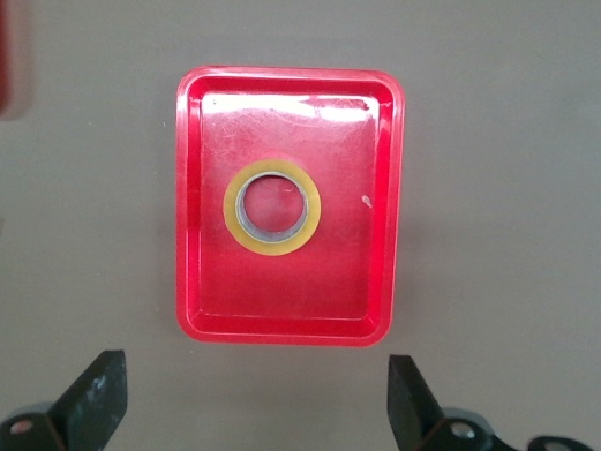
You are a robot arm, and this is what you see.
Of the tape and the tray seen at (345, 271), the larger object in real life is the tray.
The displacement taking the tray seen at (345, 271) to the tape seen at (272, 247), expressed in the camera's left/right, up/down and forward/back, is 9.1 cm left, 3.7 cm up and 5.5 cm back.
